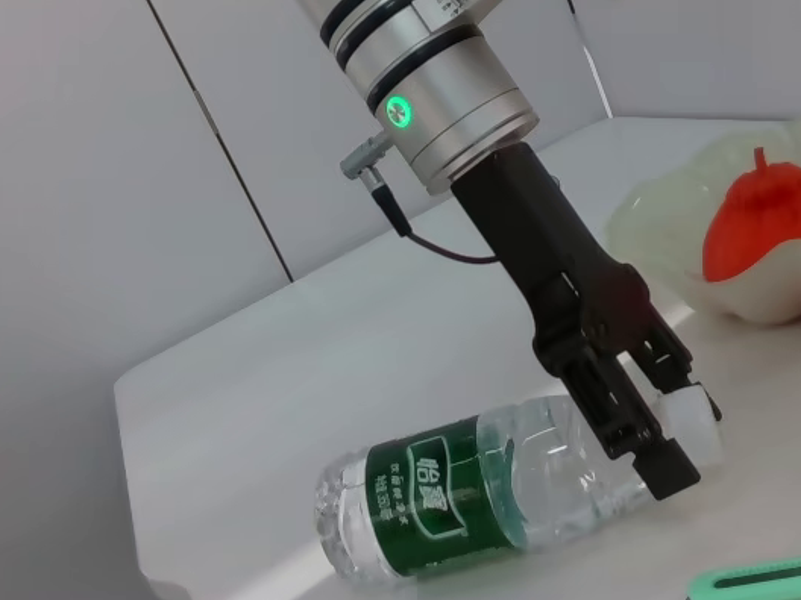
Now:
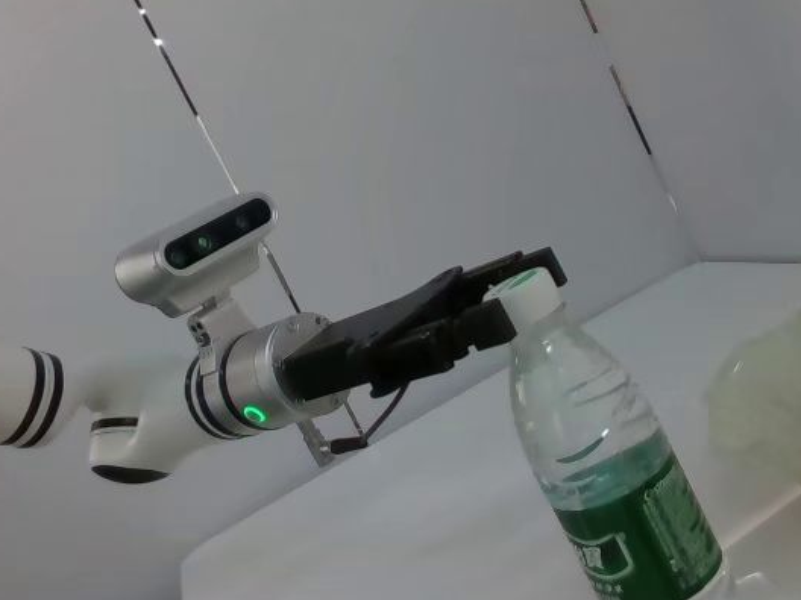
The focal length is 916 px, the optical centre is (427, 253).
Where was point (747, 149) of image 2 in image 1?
[661, 6]
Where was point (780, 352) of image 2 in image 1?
[674, 190]
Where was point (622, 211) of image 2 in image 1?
[541, 64]
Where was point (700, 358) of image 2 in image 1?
[604, 201]
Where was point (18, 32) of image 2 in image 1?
out of view
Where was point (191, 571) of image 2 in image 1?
[125, 389]
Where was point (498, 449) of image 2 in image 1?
[417, 280]
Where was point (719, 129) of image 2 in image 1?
out of view
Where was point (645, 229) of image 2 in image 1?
[562, 83]
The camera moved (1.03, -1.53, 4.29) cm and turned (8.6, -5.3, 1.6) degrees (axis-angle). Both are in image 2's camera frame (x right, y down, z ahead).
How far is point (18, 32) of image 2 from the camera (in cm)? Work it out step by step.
Same point in image 1: out of view, so can't triangulate
Depth: about 81.2 cm
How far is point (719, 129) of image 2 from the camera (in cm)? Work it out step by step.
Same point in image 1: out of view, so can't triangulate
Depth: about 85.2 cm
